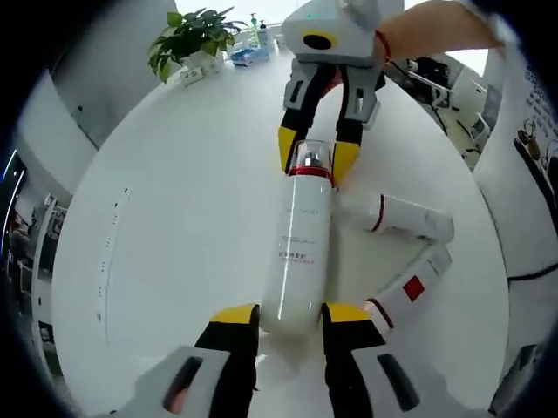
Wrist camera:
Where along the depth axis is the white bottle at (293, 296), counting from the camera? 10.4 centimetres
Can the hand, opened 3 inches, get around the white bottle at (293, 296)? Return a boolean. true
